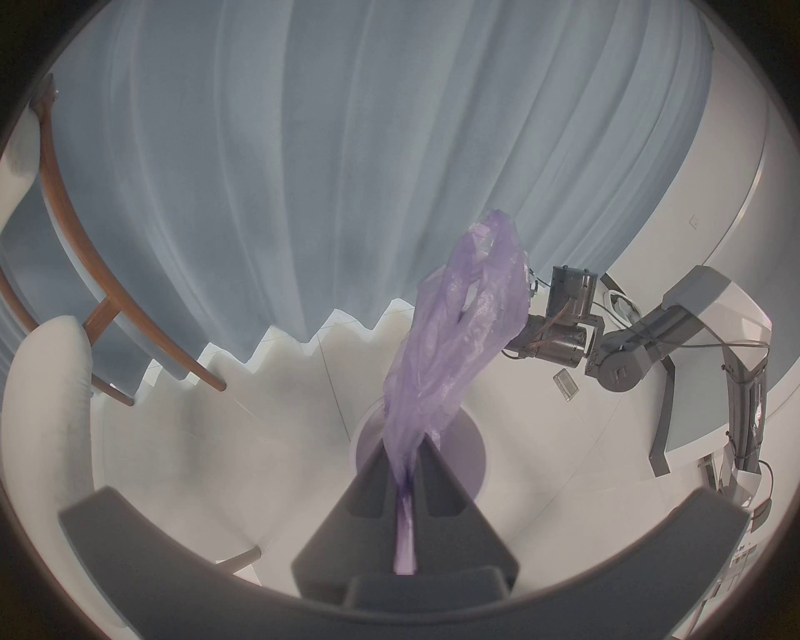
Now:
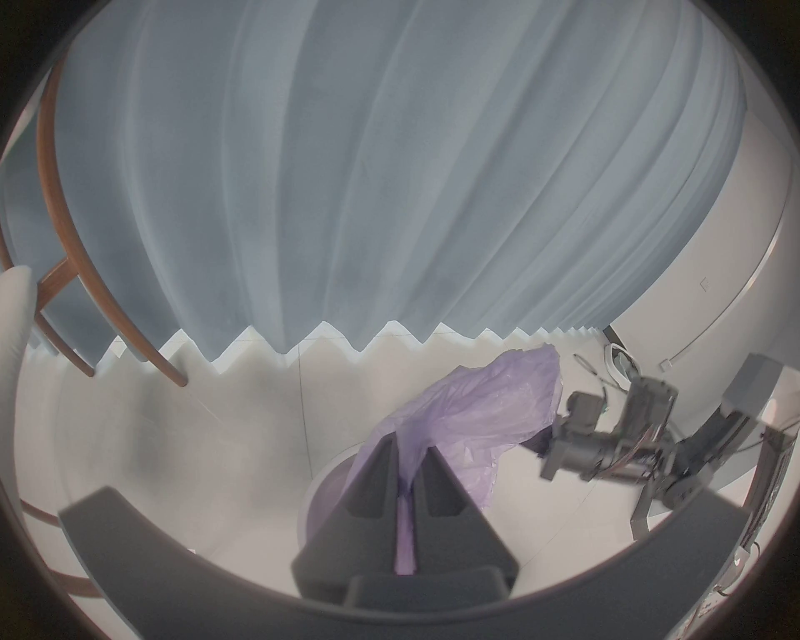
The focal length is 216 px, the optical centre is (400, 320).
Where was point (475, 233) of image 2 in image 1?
[453, 209]
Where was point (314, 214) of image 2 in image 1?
[314, 219]
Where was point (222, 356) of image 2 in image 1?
[253, 357]
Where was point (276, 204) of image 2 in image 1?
[284, 218]
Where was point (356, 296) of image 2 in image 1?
[361, 281]
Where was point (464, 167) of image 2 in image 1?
[433, 155]
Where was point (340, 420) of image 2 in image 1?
[365, 391]
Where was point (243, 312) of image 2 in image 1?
[265, 314]
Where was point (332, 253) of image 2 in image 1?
[334, 249]
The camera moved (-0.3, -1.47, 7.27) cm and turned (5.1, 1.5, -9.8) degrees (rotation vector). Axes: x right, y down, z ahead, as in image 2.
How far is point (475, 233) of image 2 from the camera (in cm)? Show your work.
In image 1: (453, 209)
Lens distortion: too large to triangulate
Depth by eye ≈ 40.9 cm
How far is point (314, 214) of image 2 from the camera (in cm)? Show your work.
In image 1: (314, 219)
Lens distortion: too large to triangulate
Depth by eye ≈ 31.5 cm
